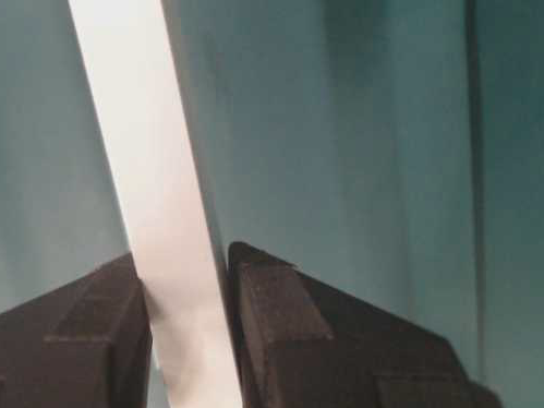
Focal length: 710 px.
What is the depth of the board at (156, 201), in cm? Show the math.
Physical size ≈ 1.5 cm
Endpoints: (120, 209), (200, 192)
Size in the image = √((200 - 120)² + (209 - 192)²) = 82 px
Depth = focal length · physical size / size in the image = 710 · 1.5 / 82 = 13.0 cm
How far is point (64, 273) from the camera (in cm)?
40.2
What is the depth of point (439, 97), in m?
0.36
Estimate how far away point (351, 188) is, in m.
0.38
